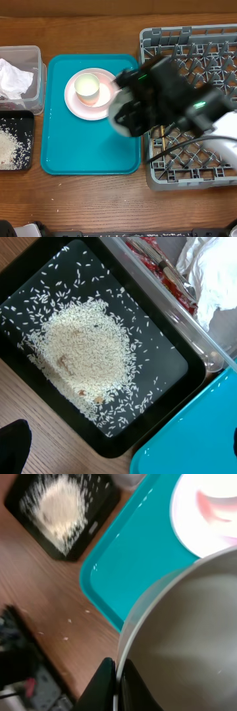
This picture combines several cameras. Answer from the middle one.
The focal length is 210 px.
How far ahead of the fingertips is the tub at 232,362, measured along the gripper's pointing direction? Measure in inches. Around 6.7 in.
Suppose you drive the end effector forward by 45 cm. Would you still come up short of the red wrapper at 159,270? No.
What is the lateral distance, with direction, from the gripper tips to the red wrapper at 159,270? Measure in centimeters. 3.3 cm right.
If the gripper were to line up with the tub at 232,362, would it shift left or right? Right.
